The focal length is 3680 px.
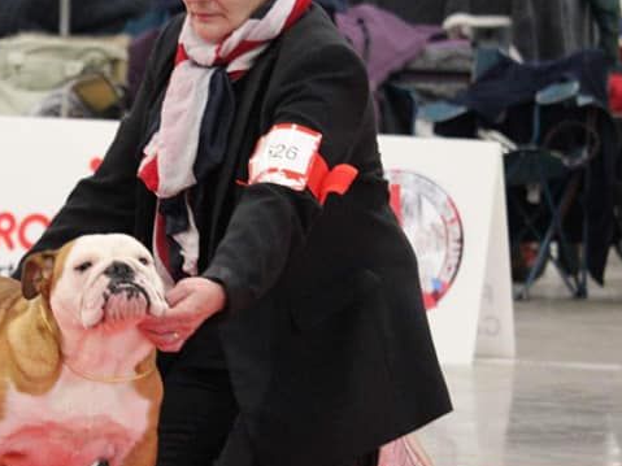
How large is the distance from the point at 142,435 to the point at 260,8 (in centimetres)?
69

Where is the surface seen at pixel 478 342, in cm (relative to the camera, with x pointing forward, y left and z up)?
(991, -45, -29)

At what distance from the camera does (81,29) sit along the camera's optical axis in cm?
1519

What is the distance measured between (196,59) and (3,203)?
526 cm

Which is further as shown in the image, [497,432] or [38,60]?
[38,60]

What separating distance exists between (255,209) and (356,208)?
49 centimetres

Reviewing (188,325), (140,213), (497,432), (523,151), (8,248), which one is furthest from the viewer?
(523,151)

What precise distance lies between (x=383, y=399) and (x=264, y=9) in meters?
0.57

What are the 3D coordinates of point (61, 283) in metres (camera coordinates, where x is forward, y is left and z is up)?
(4.47, 0.30, -0.06)

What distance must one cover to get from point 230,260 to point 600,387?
4358 millimetres

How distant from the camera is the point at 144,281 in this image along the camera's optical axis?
14.4ft

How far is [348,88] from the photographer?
4992 millimetres

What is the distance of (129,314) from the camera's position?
4.37 metres

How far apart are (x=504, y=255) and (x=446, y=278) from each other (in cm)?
20

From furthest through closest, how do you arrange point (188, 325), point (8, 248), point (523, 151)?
point (523, 151) > point (8, 248) > point (188, 325)

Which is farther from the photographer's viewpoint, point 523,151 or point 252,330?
point 523,151

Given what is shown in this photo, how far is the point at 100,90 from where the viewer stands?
536 inches

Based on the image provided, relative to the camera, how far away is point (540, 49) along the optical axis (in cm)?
1439

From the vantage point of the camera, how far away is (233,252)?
4.60 meters

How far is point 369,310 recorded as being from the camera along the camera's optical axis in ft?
16.8

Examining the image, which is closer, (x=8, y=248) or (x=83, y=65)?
(x=8, y=248)

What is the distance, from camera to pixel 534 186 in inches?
511

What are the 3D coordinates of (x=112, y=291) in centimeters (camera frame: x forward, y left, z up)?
(436, 24, -7)
